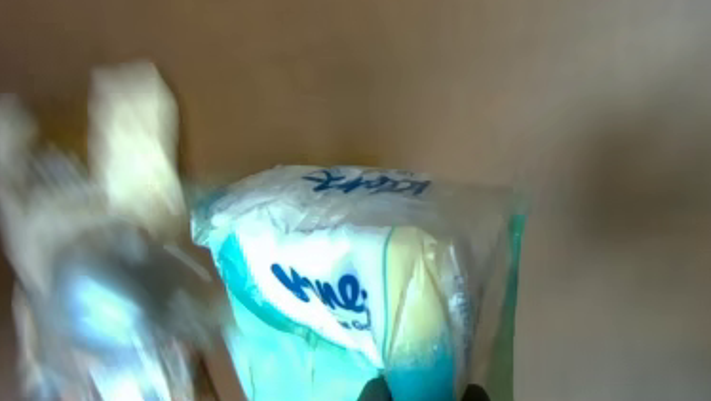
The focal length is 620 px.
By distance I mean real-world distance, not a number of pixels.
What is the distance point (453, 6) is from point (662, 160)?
0.124 metres

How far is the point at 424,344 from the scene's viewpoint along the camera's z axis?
0.268 ft

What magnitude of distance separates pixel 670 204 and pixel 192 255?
272mm

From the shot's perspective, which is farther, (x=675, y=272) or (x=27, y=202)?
(x=27, y=202)

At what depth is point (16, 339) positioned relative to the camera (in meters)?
0.483

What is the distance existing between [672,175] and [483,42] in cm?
10.8

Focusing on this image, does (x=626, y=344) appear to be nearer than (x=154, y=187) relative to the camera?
Yes

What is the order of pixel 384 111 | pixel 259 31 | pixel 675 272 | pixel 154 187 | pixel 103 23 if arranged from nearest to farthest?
1. pixel 675 272
2. pixel 384 111
3. pixel 259 31
4. pixel 154 187
5. pixel 103 23

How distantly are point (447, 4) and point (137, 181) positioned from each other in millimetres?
206

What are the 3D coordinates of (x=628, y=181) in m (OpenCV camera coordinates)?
(0.125, -0.009, 0.266)

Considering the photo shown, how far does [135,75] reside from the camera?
39.9 cm

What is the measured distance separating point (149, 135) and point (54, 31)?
11.7cm

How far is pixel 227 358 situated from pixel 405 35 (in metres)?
0.222

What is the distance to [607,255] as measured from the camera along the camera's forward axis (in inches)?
10.80

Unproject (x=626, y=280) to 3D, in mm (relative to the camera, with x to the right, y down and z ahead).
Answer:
(126, 37, 271)

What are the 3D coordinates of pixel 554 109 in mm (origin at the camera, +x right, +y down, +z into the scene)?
(94, -43, 279)

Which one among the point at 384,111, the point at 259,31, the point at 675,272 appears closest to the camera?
the point at 675,272

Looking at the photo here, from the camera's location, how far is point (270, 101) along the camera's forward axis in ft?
1.161

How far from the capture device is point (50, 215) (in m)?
0.399

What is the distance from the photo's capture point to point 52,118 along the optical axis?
1.405 ft

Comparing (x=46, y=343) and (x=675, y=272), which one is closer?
(x=675, y=272)

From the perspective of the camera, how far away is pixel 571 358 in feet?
0.945

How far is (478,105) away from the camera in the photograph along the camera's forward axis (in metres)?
0.297
